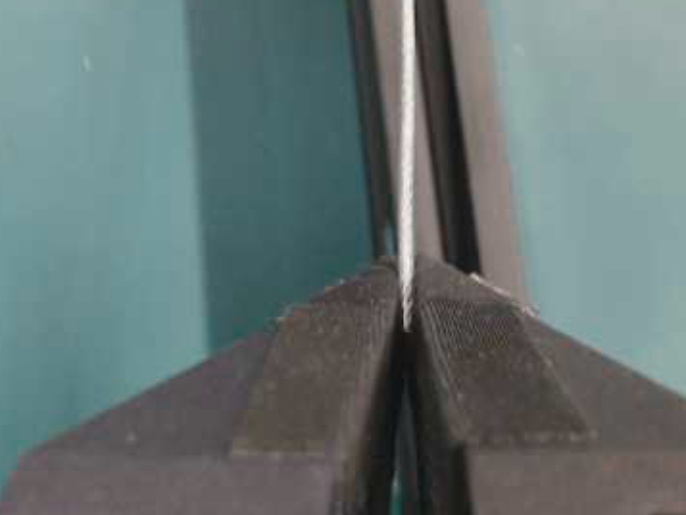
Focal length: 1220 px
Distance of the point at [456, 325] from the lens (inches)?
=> roughly 4.0 in
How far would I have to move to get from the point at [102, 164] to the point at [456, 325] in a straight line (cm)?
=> roughly 13.0 cm
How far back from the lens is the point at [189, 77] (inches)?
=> roughly 8.9 in
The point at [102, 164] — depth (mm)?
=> roughly 219 mm
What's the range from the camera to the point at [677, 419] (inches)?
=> roughly 3.0 in
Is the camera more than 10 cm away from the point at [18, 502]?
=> no
